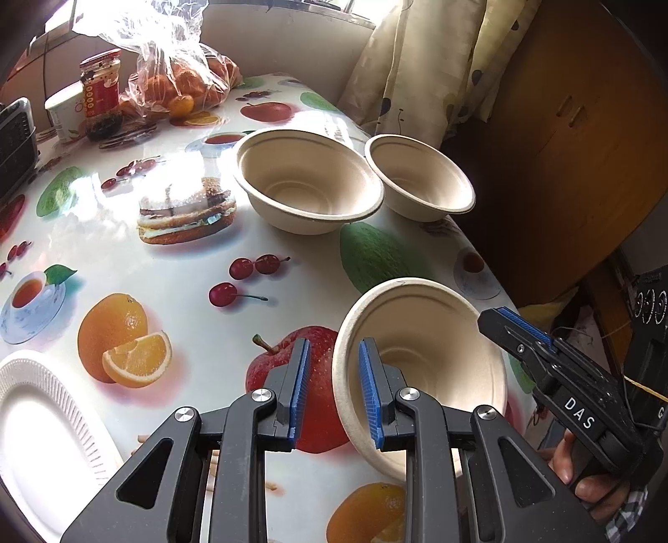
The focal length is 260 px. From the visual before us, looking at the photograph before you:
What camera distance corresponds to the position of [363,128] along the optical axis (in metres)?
0.637

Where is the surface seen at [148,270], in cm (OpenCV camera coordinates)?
(-13.8, -0.8, 15.8)

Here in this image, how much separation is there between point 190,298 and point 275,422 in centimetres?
12.5

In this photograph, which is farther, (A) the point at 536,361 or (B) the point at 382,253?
(B) the point at 382,253

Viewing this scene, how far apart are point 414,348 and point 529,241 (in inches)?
32.14

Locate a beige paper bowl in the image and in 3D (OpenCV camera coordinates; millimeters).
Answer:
(430, 368), at (74, 65, 175)

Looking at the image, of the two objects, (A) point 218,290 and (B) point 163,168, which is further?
(B) point 163,168

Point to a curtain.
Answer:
(418, 63)

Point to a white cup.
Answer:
[65,111]

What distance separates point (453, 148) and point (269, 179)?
88.0 cm

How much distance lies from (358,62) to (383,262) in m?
0.636

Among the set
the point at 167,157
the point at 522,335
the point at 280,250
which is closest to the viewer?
the point at 522,335

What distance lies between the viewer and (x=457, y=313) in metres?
0.166

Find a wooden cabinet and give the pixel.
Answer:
[564,125]

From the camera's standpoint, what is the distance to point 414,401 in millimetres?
74

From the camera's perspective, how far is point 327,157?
0.237 m

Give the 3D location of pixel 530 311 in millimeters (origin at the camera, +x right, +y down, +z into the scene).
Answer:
(701, 107, 706)

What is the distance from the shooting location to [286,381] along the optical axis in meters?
0.086

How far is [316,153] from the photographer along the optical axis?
235mm

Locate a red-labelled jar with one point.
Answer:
[100, 88]

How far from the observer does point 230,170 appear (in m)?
0.238

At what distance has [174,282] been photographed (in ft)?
0.530

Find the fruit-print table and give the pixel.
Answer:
(175, 267)
